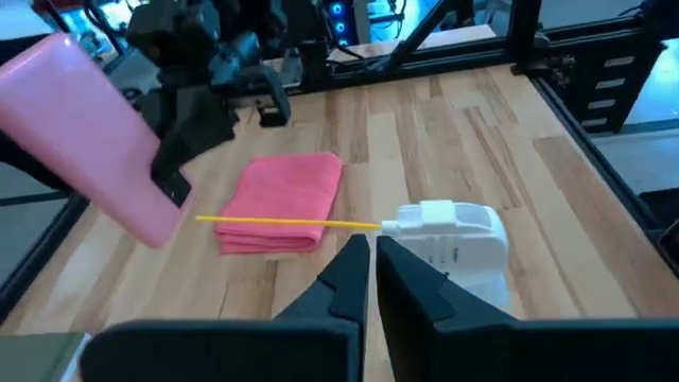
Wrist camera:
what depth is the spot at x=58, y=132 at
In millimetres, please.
about 206 mm
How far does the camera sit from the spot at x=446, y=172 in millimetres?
about 454 mm
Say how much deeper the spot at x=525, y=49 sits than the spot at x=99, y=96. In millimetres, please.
about 350 mm
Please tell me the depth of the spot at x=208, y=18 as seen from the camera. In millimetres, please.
about 293 mm
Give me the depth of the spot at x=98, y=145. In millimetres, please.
about 229 mm
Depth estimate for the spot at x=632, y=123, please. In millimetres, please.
about 1565 mm
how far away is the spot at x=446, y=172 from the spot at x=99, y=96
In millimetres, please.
about 378 mm
